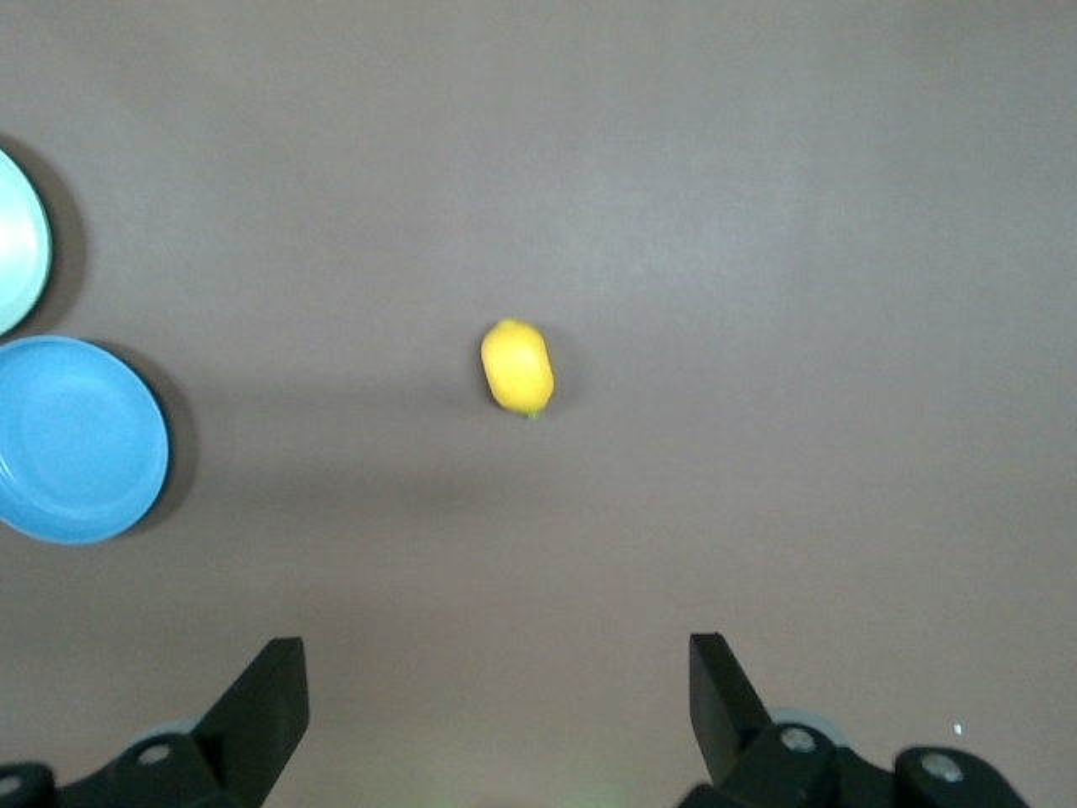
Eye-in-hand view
**Before I do anything, I need to know how wide the small oval dimpled yellow lemon @ x=517, y=369 is. Answer in m. Just the number.**
0.055

**How long is the small oval dimpled yellow lemon @ x=517, y=369 in actual size, in m? Just the number.**
0.087

**Depth estimate for the round matte mid-blue plate @ x=84, y=433, please. Answer in m. Just the number.**
0.620

**please estimate depth for the small oval dimpled yellow lemon @ x=517, y=369
Answer in m. Just the number.**
0.553

